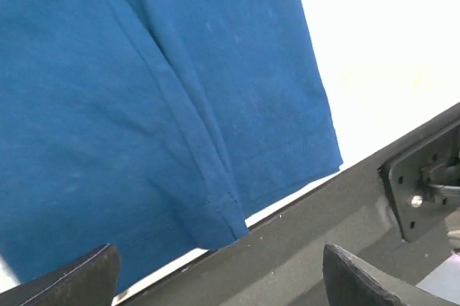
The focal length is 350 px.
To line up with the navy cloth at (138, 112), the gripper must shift left.
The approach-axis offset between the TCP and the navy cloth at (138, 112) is 0.07 metres.
